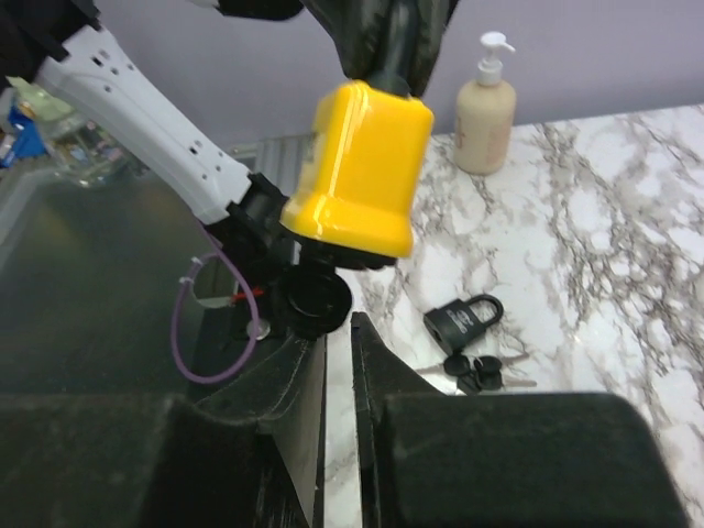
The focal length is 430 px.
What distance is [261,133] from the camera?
75.6 centimetres

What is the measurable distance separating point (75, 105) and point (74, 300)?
330 mm

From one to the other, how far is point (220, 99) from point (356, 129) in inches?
27.25

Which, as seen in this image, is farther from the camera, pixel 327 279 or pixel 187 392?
pixel 187 392

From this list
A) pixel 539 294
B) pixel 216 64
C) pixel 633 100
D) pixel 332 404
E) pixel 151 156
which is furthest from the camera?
pixel 633 100

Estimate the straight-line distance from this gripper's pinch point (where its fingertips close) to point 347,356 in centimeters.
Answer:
36.1

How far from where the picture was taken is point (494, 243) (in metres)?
0.567

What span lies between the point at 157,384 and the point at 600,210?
23.90 inches

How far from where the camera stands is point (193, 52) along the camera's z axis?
2.081ft

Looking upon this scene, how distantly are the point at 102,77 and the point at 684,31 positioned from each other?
762mm

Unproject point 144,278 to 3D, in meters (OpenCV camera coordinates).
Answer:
(-0.299, 0.018, 0.610)

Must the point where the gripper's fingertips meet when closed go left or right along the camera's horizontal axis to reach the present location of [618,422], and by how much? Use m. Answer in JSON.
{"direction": "right", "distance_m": 0.027}

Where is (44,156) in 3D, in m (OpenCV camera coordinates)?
(-0.600, -0.212, 0.825)

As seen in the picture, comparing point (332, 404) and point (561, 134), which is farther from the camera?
point (561, 134)

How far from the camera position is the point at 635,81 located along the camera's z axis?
2.236ft

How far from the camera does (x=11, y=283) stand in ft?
2.098

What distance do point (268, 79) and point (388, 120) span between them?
2.144ft

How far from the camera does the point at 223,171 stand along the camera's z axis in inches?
17.62

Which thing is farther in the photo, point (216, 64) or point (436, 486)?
point (216, 64)

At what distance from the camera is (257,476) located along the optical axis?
0.064 meters

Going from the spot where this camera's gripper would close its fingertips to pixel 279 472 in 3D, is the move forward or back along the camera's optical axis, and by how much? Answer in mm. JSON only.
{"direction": "back", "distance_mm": 68}

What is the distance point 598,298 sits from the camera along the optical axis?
501 mm

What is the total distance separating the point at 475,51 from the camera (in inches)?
25.09

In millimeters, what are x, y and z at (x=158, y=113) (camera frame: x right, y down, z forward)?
(-184, -143, 402)

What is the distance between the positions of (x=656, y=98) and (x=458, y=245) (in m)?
0.457

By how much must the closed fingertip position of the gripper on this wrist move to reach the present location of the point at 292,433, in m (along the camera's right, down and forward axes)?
(-0.008, 0.017, -0.055)

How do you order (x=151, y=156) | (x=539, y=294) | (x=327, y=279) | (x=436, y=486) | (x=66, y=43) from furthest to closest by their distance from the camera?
1. (x=539, y=294)
2. (x=151, y=156)
3. (x=66, y=43)
4. (x=327, y=279)
5. (x=436, y=486)
